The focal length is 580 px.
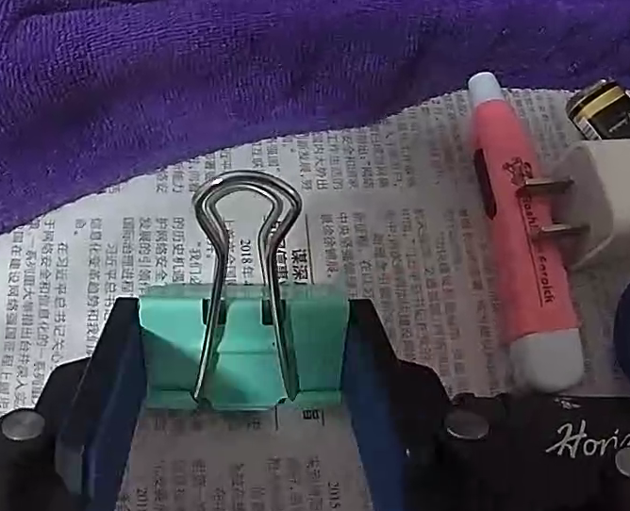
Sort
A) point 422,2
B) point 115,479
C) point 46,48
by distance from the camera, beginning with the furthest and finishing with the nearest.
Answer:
point 422,2 > point 46,48 > point 115,479

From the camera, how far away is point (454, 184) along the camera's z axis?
0.149m

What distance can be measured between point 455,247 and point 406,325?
0.97 inches

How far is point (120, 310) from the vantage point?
0.107m

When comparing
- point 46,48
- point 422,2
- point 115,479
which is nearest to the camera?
point 115,479

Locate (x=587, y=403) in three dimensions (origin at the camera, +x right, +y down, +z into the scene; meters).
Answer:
(0.063, 0.035, 0.120)

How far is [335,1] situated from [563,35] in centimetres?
6.7

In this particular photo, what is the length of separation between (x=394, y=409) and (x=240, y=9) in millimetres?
87

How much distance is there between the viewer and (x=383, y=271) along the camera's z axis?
13.8 centimetres

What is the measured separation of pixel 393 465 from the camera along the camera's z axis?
7.8 cm

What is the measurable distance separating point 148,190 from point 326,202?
4.4 cm

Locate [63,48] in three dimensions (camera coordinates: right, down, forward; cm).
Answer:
(-5.2, -4.2, 10.6)

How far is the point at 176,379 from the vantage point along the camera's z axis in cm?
11.3

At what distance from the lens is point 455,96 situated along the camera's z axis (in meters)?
0.159

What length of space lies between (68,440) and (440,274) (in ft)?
0.311

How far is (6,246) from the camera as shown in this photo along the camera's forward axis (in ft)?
0.413

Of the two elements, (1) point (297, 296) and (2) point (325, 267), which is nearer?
(1) point (297, 296)

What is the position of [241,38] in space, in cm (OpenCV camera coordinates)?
(-1.5, -4.7, 11.8)

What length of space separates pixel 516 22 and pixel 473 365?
0.085 m

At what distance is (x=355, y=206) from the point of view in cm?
14.3

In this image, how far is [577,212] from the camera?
134 millimetres

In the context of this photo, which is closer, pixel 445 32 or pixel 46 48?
pixel 46 48
